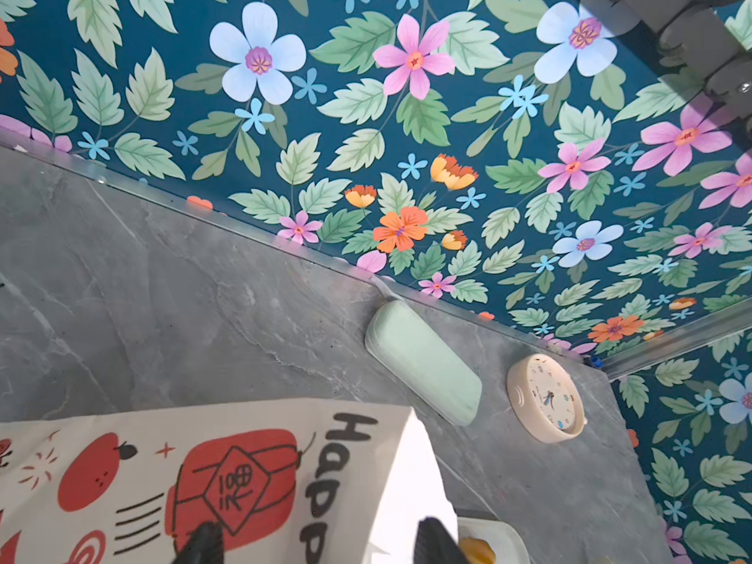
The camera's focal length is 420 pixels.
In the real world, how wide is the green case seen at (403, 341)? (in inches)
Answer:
Close to 2.9 inches.
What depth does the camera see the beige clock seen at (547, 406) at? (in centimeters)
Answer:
It's roughly 62.3 centimeters from the lens.
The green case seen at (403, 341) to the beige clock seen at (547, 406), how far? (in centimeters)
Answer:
28.2 centimeters or so.
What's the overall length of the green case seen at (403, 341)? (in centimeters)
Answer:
Somewhere around 17.2 centimeters.
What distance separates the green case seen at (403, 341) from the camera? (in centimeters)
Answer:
Around 51.1 centimeters.
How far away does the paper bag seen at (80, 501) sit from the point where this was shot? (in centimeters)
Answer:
Roughly 20.5 centimeters from the viewpoint.
